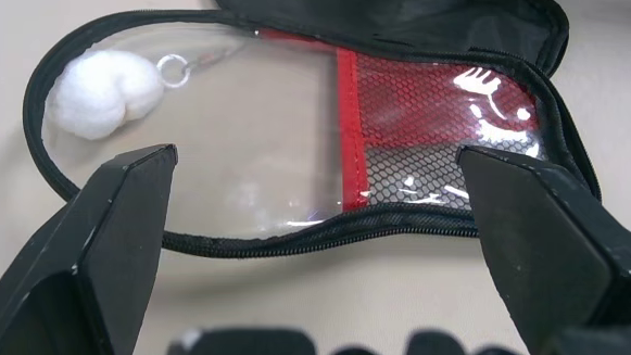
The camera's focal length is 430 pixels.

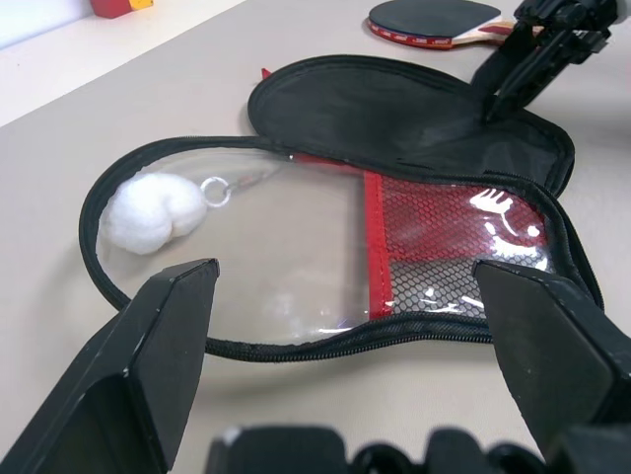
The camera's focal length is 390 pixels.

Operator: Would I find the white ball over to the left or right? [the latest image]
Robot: Left.
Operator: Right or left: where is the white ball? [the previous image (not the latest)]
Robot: Left.
